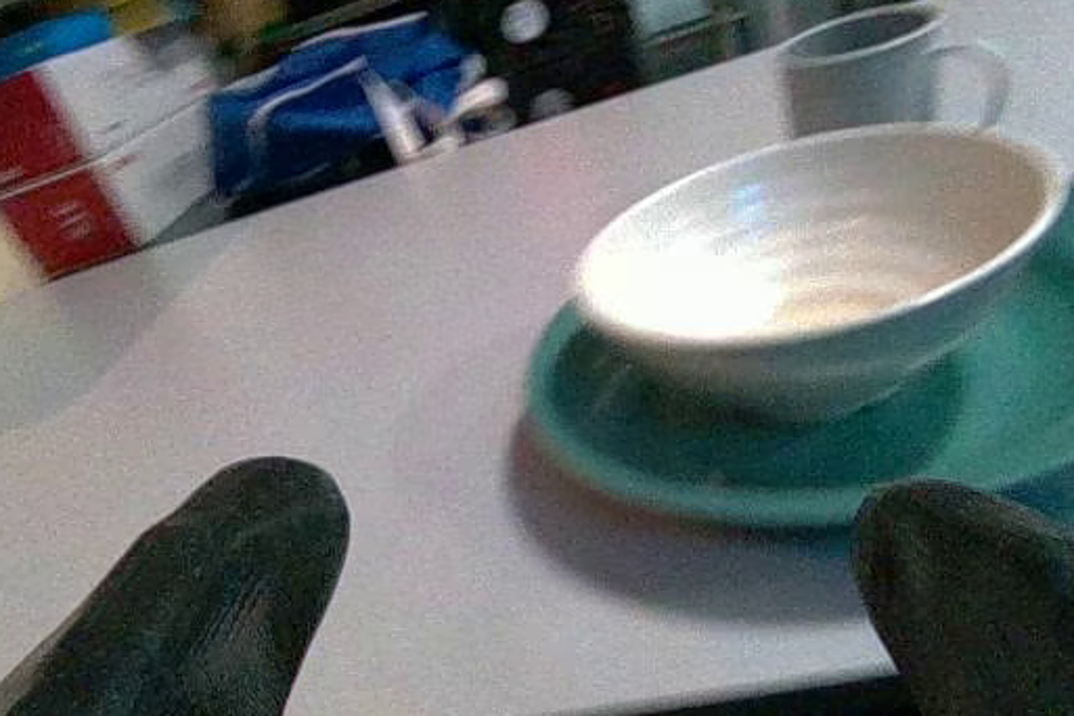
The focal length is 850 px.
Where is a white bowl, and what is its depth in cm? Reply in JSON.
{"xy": [788, 281], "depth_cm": 33.2}
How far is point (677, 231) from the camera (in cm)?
33.8
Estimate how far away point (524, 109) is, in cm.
108.9
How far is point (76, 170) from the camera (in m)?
0.892
